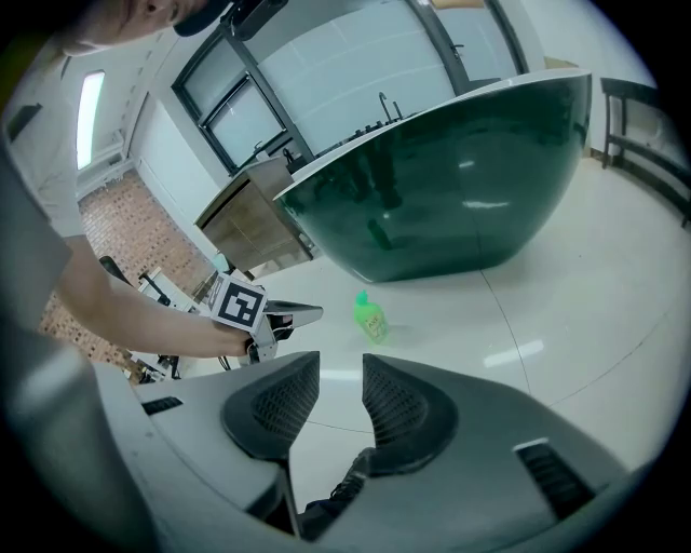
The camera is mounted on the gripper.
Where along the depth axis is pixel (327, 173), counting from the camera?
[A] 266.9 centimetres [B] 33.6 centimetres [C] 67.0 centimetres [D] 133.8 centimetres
[B]
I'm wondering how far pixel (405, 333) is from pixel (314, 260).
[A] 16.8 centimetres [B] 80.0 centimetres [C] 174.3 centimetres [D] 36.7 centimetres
[B]
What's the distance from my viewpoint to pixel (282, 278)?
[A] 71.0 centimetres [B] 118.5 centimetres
[B]
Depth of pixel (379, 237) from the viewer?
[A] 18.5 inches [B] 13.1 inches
[A]
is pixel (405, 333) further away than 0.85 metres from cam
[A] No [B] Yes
[A]
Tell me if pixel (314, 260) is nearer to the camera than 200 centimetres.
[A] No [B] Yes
[B]
